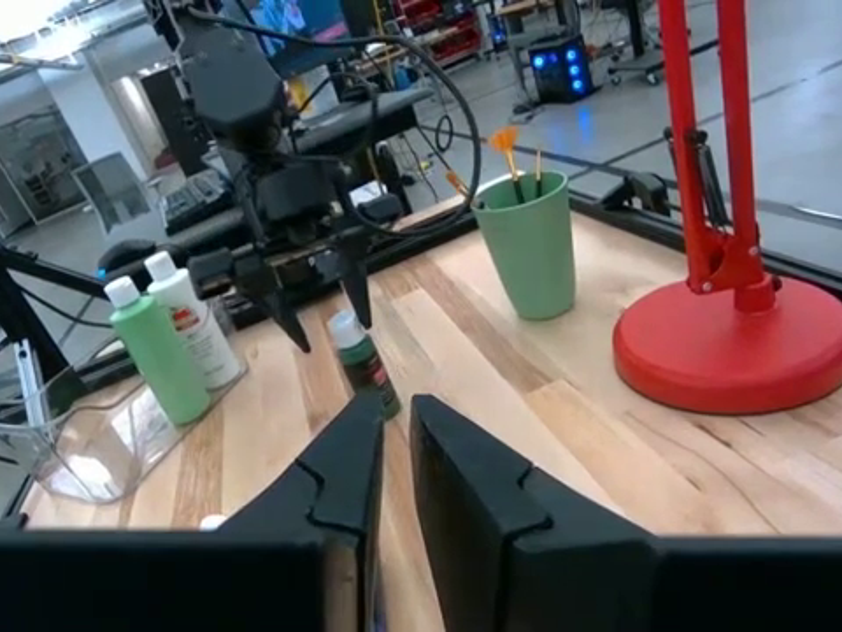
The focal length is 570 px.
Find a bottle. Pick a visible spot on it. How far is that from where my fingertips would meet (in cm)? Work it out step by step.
Where the fingertips would meet: pixel (402, 417), depth ≈ 10.9 cm
Bottle: pixel (139, 318), depth ≈ 56.5 cm
Forward = object depth − fingertip depth = 56.5 − 10.9 = 45.6 cm
Right of the fingertips ≈ -21.7 cm
Down from the fingertips ≈ -2.0 cm
Straight-line distance = √(forward² + right² + down²) = √(45.6² + (-21.7)² + (-2.0)²) = 50.5 cm
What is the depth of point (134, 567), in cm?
3.5
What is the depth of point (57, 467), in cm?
63.3
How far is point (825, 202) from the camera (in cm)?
210.8
